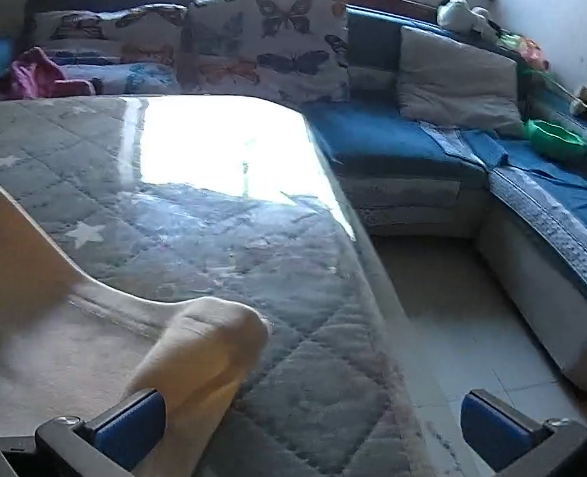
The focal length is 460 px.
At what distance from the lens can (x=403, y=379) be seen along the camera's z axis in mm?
195

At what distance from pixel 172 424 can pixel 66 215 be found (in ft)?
0.606

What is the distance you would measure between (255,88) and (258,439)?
152.4 cm

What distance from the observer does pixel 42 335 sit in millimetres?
183

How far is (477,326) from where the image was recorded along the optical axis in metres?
1.216

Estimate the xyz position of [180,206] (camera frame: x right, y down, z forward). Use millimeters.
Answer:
(-73, -21, 292)

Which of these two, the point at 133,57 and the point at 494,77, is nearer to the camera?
the point at 133,57

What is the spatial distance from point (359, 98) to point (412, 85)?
0.222 meters

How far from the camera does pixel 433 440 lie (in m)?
0.168

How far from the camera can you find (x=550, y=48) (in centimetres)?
190.7

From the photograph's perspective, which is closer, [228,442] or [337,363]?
[228,442]

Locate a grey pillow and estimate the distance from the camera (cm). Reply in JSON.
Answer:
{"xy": [460, 83], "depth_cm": 172.4}

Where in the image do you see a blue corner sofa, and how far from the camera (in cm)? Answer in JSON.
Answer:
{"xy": [406, 145], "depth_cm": 139.2}

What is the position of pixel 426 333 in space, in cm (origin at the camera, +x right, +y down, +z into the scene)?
(35.7, 25.0, 117.2)

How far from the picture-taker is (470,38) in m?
1.808

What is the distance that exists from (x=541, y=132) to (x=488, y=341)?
86.4 cm

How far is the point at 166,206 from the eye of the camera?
28.9cm

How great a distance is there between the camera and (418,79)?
1.737 metres

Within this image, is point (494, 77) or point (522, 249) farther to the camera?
point (494, 77)
